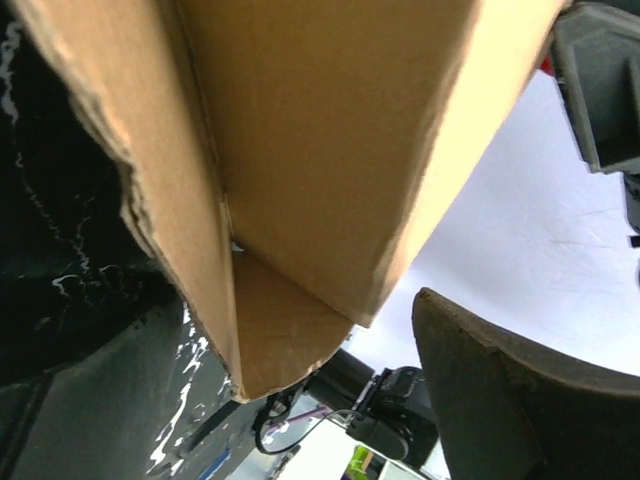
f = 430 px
**Is the separation between the spot at [260, 213] and the camera under 0.3 meters?
1: No 2: Yes**
2

**Which of the two, the spot at [82, 145] or the spot at [230, 209], is further from the camera?
1: the spot at [230, 209] 2: the spot at [82, 145]**
1

**I need to know: is the spot at [614, 79] nearer the camera than the spot at [268, 185] is?
1: Yes 2: No**
2

